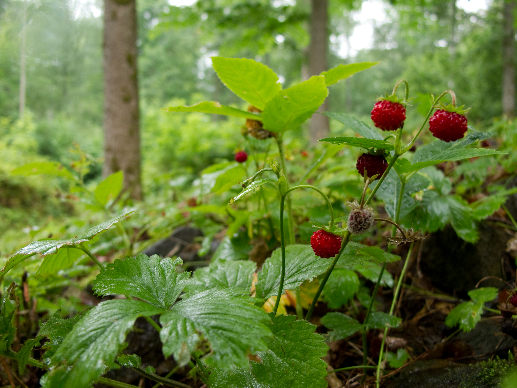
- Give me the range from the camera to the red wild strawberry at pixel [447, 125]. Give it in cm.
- 12.3 cm
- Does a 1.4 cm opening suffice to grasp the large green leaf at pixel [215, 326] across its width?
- No
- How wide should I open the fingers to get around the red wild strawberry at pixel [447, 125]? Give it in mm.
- 13 mm
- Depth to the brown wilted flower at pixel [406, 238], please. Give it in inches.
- 4.5 in
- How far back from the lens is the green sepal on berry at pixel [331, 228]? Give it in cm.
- 11.6 cm
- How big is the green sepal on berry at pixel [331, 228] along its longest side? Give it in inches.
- 0.5 in
